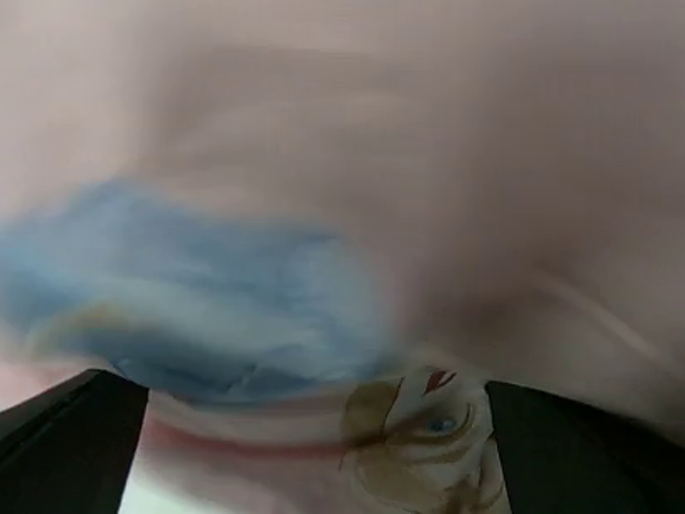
**If you measured from the camera, would the point at 100,396 or the point at 320,283 be closer?**
the point at 100,396

**Nearer to camera: the point at 305,265, or the point at 612,486?**
the point at 612,486

**Tell me how far into the scene the point at 325,266 sits, measured from the camera. Roughly is fine.**
about 15 centimeters

**How far back from the lens is the point at 607,494? Roughly is fine.**
about 9 centimeters

**please estimate depth for the point at 551,474
Roughly is fine.**
about 11 centimeters

**Measure the straight-line distance from the point at 100,396 to the point at 325,266. Roughly is fine.**
about 5 centimeters

